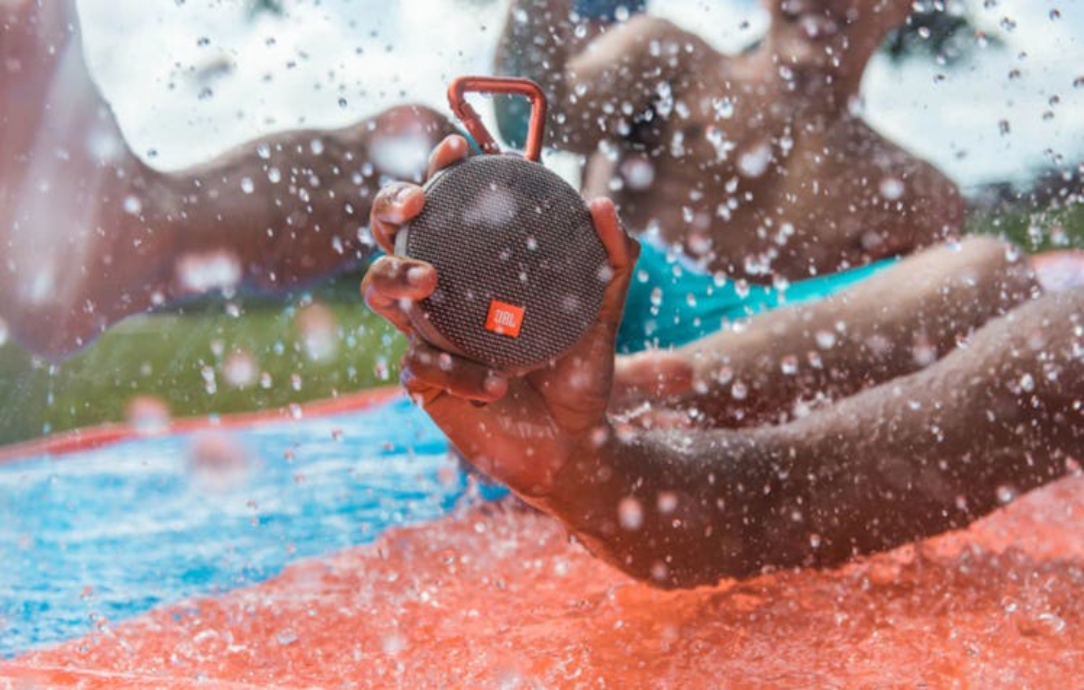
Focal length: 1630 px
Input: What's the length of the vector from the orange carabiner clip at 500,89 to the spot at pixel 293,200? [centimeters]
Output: 38.0 centimeters.
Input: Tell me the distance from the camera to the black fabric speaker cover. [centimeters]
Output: 67.9 centimeters.
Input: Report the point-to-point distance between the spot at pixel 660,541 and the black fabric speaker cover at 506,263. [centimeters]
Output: 19.5 centimeters.
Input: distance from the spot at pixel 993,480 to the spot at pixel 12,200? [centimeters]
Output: 54.6 centimeters.
